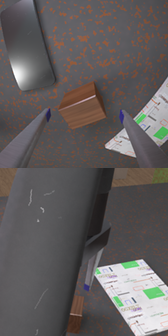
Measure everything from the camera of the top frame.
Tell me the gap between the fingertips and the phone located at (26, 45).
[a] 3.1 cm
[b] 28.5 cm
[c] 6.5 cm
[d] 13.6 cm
[d]
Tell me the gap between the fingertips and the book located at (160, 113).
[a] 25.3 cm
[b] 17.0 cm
[b]
